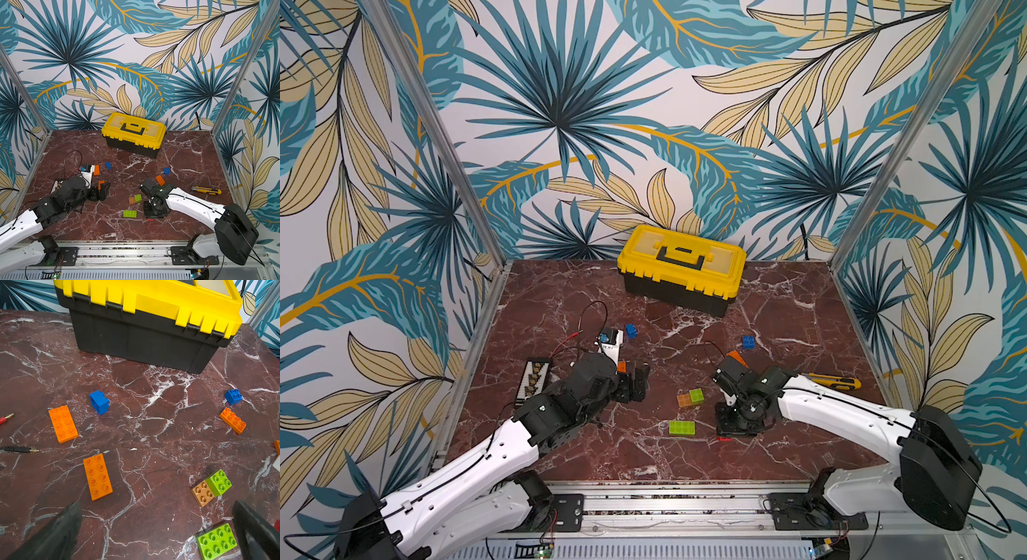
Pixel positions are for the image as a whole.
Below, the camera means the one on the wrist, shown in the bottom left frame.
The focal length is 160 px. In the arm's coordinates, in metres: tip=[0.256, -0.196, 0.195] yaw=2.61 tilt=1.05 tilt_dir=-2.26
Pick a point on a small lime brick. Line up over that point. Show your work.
Small lime brick: pixel (220, 482)
Spot straight below the gripper: (123, 518)
Gap right in the image ≈ 0.163 m
Gap up in the image ≈ 0.052 m
Image right, in the arm's axes = (cos(yaw), sin(yaw)) = (cos(2.61), sin(2.61)) = (-0.862, 0.507)
Image up, in the arm's axes = (-sin(yaw), cos(yaw)) = (-0.507, -0.862)
Move = gap right × image right + gap up × image up = 0.163 × (-0.862, 0.507) + 0.052 × (-0.507, -0.862) = (-0.167, 0.038) m
New position = tip + move = (0.256, -0.196) + (-0.167, 0.038) = (0.089, -0.158) m
Length of the move = √((-0.167)² + 0.038²) = 0.171 m
Already lined up (within 0.02 m)? 0.171 ≥ 0.02, so no
